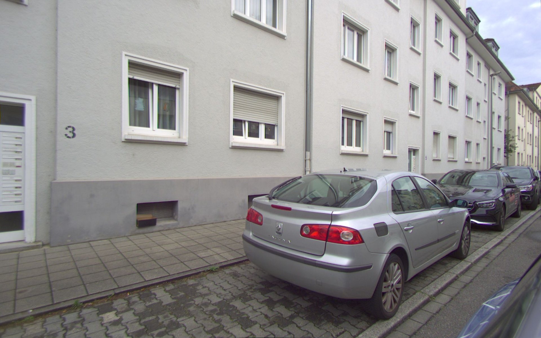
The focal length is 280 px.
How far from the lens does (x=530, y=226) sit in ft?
23.7

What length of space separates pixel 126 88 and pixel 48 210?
2422 millimetres

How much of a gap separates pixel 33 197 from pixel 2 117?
1299 mm

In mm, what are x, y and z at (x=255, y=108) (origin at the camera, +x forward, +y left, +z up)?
(7493, 305, 1477)

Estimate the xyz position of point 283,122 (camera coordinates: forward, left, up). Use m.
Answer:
(7.95, -0.46, 1.19)

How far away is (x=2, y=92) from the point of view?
13.9 ft

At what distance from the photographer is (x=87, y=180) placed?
15.9 feet

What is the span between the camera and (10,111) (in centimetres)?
444

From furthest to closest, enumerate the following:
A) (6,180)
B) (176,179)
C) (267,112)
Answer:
(267,112) > (176,179) > (6,180)

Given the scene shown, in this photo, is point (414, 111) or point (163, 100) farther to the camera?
point (414, 111)

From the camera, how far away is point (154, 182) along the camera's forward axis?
5.53 metres

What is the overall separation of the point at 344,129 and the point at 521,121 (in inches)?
1456

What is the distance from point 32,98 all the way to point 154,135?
2.01 meters

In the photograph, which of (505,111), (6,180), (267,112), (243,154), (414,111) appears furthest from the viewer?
(505,111)

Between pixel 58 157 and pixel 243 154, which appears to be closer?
pixel 58 157

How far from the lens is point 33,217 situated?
449cm

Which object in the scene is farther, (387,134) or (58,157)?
(387,134)

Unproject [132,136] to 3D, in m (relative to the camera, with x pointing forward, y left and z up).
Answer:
(5.29, 2.53, 0.54)

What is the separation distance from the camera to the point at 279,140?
8.04 m

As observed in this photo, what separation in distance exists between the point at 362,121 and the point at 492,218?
5.29m

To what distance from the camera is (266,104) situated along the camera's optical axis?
773 cm

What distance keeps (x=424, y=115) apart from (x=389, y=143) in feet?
11.7

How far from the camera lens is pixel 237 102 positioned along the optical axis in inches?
279
